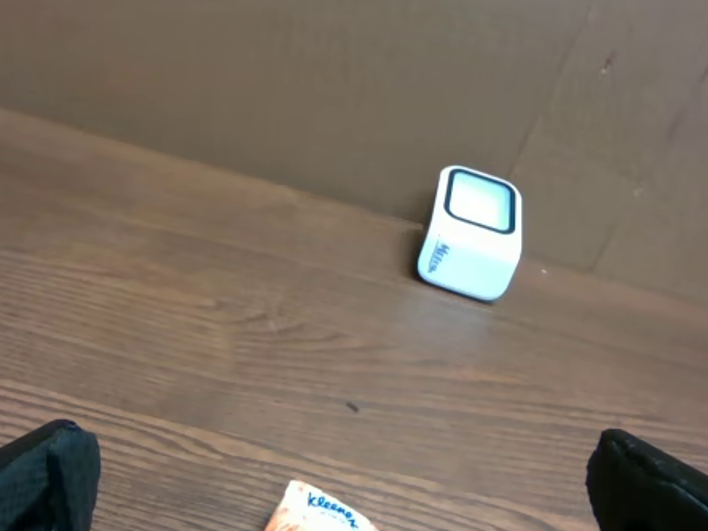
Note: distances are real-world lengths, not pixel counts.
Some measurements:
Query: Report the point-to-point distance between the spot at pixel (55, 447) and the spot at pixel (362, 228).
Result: 19.7 inches.
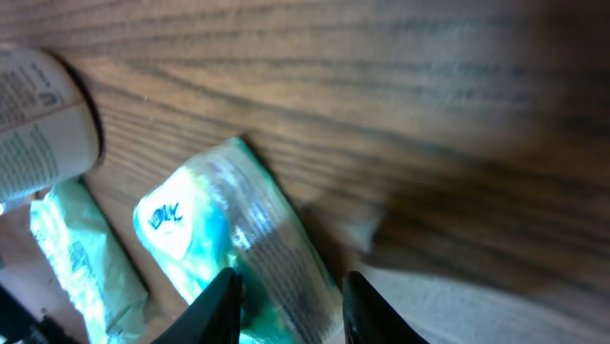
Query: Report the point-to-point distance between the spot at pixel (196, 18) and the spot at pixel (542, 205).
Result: 4.3 inches.
